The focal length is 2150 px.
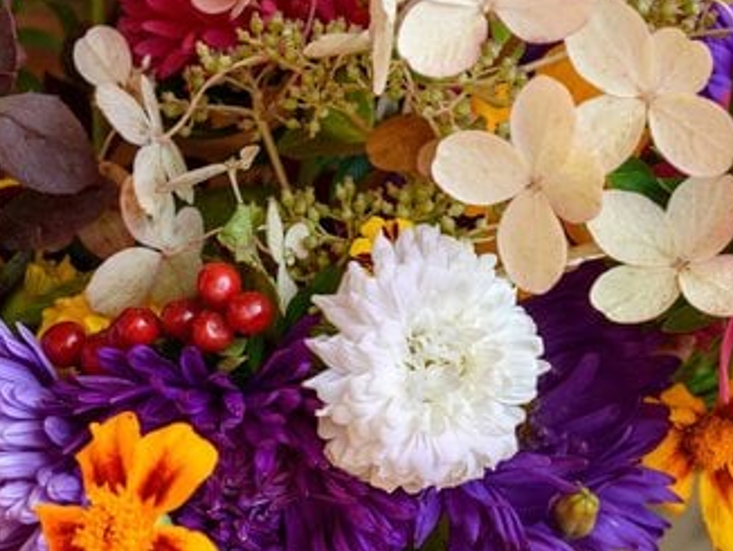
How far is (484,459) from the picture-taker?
516 mm

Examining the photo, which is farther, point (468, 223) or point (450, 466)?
point (468, 223)

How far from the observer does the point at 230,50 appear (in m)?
0.58

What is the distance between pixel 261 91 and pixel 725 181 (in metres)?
0.13

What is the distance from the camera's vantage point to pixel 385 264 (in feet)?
1.68

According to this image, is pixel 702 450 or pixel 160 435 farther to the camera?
pixel 702 450

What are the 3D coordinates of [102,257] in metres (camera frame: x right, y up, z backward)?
(-0.07, 0.01, -0.61)

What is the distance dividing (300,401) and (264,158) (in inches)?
5.6

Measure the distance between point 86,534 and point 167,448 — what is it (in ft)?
0.09

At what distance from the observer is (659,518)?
60 centimetres

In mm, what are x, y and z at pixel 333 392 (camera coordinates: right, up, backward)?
(-8, -28, -507)

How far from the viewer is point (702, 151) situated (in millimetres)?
531

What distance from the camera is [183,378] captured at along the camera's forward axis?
534 mm

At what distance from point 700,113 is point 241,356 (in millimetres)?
128

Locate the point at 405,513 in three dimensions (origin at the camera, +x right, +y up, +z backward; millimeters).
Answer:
(10, -60, -541)

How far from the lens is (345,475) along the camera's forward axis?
1.75 feet

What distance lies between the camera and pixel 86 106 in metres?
0.65

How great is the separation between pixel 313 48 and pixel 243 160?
42 mm

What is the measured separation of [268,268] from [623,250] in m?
0.10

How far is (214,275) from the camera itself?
0.53 metres
